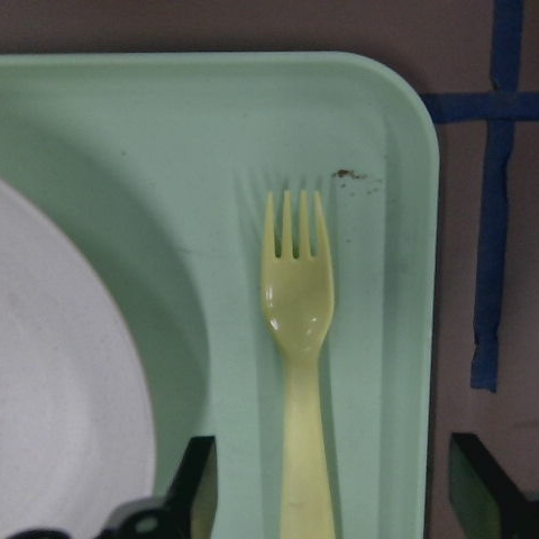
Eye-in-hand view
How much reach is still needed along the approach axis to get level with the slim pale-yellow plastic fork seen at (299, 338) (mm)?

28

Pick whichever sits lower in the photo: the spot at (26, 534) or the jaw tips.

The spot at (26, 534)

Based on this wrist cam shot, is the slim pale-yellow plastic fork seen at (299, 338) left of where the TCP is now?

Yes

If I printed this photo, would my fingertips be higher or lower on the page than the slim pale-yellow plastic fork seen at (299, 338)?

Lower

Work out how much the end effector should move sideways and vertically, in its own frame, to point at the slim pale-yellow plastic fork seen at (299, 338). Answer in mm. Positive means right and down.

[-10, -31]

